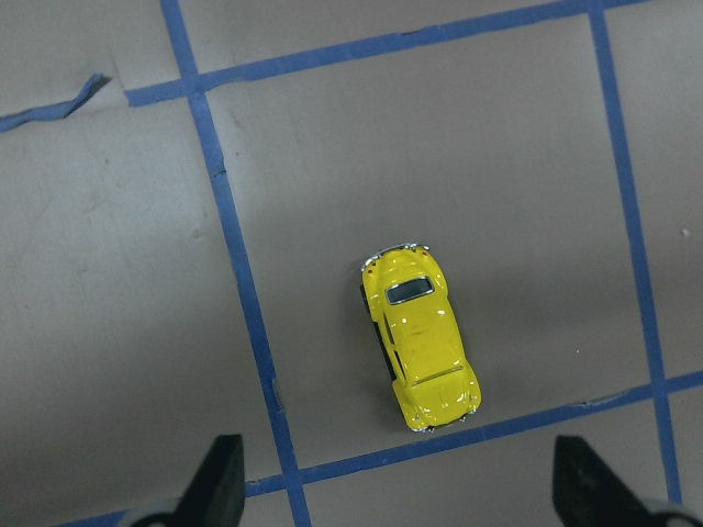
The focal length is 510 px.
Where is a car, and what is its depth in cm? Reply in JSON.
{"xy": [403, 284], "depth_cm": 26.9}
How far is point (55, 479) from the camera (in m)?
0.297
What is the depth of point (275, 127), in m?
0.287
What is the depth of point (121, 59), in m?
0.277
